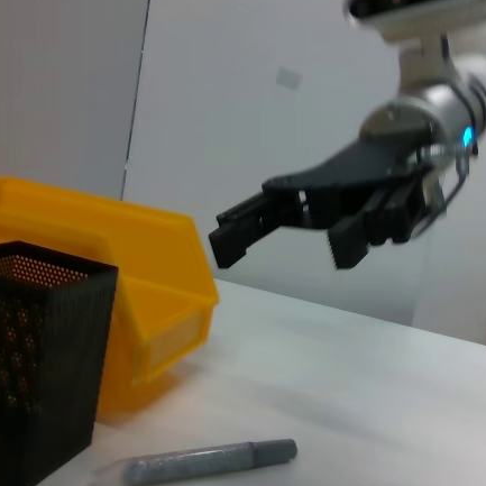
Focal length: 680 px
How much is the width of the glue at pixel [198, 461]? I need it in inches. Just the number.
0.6
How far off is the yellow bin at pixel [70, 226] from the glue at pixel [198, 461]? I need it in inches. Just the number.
6.4
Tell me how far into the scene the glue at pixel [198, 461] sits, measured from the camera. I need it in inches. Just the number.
15.3
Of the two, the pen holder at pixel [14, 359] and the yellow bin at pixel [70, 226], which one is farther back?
yellow bin
